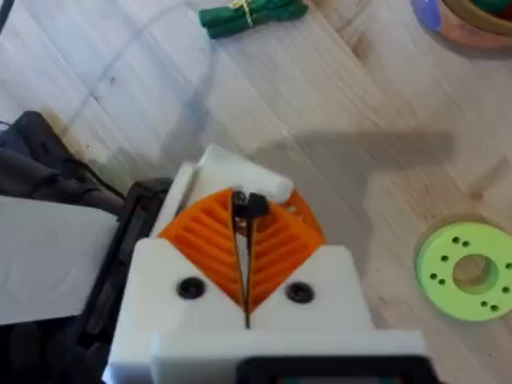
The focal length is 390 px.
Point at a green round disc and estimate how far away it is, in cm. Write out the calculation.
Position in the image: (480, 302)
Opposite edges: (473, 222), (473, 320)
Size in pixels = 320 − 222 = 98 px
Real size ≈ 8.9 cm
Distance = focal length × real size ÷ size in pixels = 390 × 8.9 ÷ 98 = 35.4 cm
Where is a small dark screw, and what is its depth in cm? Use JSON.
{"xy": [300, 292], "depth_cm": 13.8}
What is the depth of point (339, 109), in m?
0.368
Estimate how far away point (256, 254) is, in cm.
16.3
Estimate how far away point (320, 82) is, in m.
0.368
